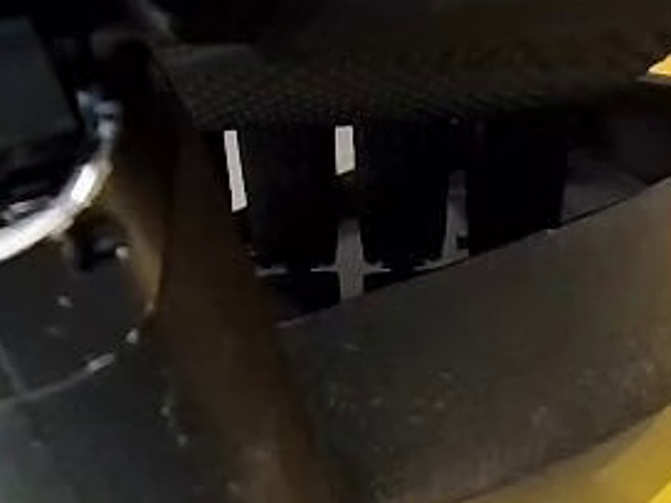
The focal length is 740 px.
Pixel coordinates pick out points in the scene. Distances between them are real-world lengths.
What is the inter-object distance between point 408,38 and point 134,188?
0.92 inches

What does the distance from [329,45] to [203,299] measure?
0.073 feet

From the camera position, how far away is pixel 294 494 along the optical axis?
71mm

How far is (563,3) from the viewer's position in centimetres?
5.8

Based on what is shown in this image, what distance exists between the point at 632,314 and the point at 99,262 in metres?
0.069

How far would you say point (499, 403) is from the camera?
92mm

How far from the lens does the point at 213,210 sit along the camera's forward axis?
0.221 feet

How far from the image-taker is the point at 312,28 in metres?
0.058

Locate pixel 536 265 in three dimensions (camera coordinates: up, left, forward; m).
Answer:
(-0.002, -0.024, 0.090)

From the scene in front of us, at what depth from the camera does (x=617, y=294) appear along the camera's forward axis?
0.094 metres

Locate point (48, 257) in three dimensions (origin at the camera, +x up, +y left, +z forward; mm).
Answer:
(-1, 20, 52)

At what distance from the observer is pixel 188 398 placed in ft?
0.199

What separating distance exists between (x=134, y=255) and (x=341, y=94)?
2.6 cm

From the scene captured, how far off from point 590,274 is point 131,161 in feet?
0.192

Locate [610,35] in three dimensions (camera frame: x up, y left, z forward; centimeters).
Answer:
(1.7, -2.2, 6.3)

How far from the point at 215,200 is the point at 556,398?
0.053 m

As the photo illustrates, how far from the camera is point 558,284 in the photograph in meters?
0.091

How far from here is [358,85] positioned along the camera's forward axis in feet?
0.224
